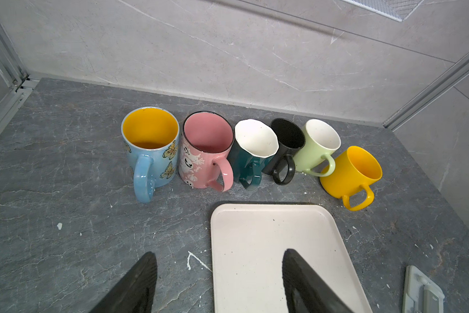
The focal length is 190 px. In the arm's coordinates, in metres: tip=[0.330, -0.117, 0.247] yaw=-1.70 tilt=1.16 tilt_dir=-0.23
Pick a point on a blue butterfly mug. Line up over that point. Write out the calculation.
Blue butterfly mug: at (149, 126)
Where the gripper would land: (181, 301)
Error right in the picture ≈ -0.091 m
Error up in the picture ≈ 0.226 m
Picture right, in the arm's axes = (cos(yaw), sin(yaw)) = (cos(-1.70), sin(-1.70)) = (-0.129, -0.992)
Picture up, in the arm's axes = (-sin(yaw), cos(yaw)) = (0.992, -0.129)
Move = error right × picture right + error up × picture up = -0.091 × (-0.129, -0.992) + 0.226 × (0.992, -0.129) = (0.236, 0.061) m
Goal = tip + move = (0.330, -0.117) + (0.236, 0.061) = (0.566, -0.056) m
Length of the move = √(0.236² + 0.061²) = 0.244 m
Already lined up (within 0.02 m)? 0.244 ≥ 0.02, so no
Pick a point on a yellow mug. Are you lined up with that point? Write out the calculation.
Yellow mug: at (357, 172)
Where the gripper would land: (181, 301)
Error right in the picture ≈ 0.318 m
Error up in the picture ≈ 0.193 m
Picture right, in the arm's axes = (cos(yaw), sin(yaw)) = (cos(-1.70), sin(-1.70)) = (-0.129, -0.992)
Picture up, in the arm's axes = (-sin(yaw), cos(yaw)) = (0.992, -0.129)
Move = error right × picture right + error up × picture up = 0.318 × (-0.129, -0.992) + 0.193 × (0.992, -0.129) = (0.150, -0.340) m
Goal = tip + move = (0.330, -0.117) + (0.150, -0.340) = (0.480, -0.457) m
Length of the move = √(0.150² + (-0.340)²) = 0.372 m
Lined up (within 0.02 m)? 0.372 ≥ 0.02, so no
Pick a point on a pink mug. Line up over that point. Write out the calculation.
Pink mug: at (208, 131)
Where the gripper would land: (181, 301)
Error right in the picture ≈ 0.013 m
Error up in the picture ≈ 0.236 m
Picture right, in the arm's axes = (cos(yaw), sin(yaw)) = (cos(-1.70), sin(-1.70)) = (-0.129, -0.992)
Picture up, in the arm's axes = (-sin(yaw), cos(yaw)) = (0.992, -0.129)
Move = error right × picture right + error up × picture up = 0.013 × (-0.129, -0.992) + 0.236 × (0.992, -0.129) = (0.232, -0.043) m
Goal = tip + move = (0.330, -0.117) + (0.232, -0.043) = (0.562, -0.160) m
Length of the move = √(0.232² + (-0.043)²) = 0.236 m
Already lined up (within 0.02 m)? 0.236 ≥ 0.02, so no
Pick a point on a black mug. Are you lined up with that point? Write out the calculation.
Black mug: at (291, 138)
Where the gripper would land: (181, 301)
Error right in the picture ≈ 0.204 m
Error up in the picture ≈ 0.274 m
Picture right, in the arm's axes = (cos(yaw), sin(yaw)) = (cos(-1.70), sin(-1.70)) = (-0.129, -0.992)
Picture up, in the arm's axes = (-sin(yaw), cos(yaw)) = (0.992, -0.129)
Move = error right × picture right + error up × picture up = 0.204 × (-0.129, -0.992) + 0.274 × (0.992, -0.129) = (0.245, -0.238) m
Goal = tip + move = (0.330, -0.117) + (0.245, -0.238) = (0.575, -0.355) m
Length of the move = √(0.245² + (-0.238)²) = 0.342 m
Lined up (within 0.02 m)? 0.342 ≥ 0.02, so no
